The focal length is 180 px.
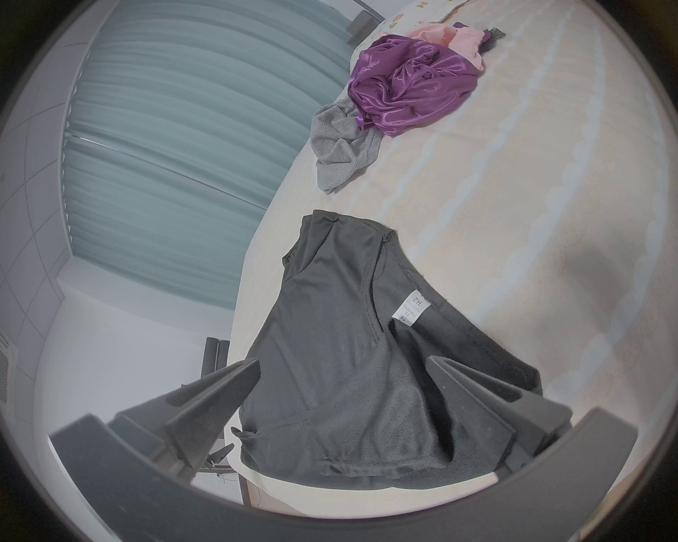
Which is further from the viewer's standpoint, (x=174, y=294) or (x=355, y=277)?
(x=174, y=294)

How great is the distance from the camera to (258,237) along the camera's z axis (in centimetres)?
110.1

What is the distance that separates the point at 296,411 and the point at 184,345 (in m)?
2.482

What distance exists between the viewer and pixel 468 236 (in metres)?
0.128

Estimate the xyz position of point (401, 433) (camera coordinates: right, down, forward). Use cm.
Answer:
(4.6, 11.8, 10.2)

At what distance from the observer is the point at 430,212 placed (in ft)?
0.532

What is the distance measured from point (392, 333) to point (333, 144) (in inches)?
12.80

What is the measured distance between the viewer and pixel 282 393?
0.859 feet

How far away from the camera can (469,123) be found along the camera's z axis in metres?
0.140

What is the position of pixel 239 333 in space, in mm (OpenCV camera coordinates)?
(-423, 268, 707)

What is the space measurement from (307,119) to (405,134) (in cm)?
133.5

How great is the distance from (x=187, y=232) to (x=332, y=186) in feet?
6.294

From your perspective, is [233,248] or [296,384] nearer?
[296,384]

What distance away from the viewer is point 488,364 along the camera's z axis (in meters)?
0.084

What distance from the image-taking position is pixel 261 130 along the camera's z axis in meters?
1.100

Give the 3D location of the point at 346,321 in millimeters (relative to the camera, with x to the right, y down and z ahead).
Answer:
(10, 57, 202)

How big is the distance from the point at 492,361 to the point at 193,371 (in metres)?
2.633

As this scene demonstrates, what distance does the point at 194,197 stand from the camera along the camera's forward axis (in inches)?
50.92

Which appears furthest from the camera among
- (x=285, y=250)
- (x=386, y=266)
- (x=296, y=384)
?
(x=285, y=250)

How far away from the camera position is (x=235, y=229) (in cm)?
160.4

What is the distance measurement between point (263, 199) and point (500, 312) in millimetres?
1707

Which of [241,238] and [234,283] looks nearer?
[241,238]

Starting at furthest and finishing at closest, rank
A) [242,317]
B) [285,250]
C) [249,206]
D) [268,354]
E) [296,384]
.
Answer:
[249,206], [242,317], [285,250], [268,354], [296,384]
